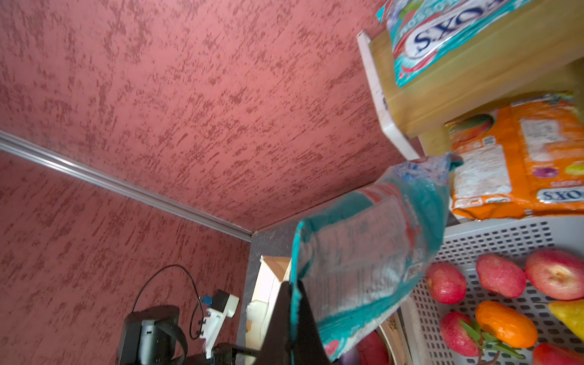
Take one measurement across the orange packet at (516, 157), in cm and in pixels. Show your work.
Actual size ~ 14.2 cm
Edge pixels: (513, 103), (521, 217)
Apparent size = sqrt((521 - 513)**2 + (217 - 103)**2) = 114 px
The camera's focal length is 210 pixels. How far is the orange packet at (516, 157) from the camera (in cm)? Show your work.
Distance = focal length * actual size / apparent size = 210 * 14.2 / 114 = 26.2 cm
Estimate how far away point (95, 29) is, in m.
0.330
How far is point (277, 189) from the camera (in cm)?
68.5
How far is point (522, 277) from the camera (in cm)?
30.5
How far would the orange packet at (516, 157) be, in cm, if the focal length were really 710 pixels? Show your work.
Distance = focal length * actual size / apparent size = 710 * 14.2 / 114 = 88.4 cm
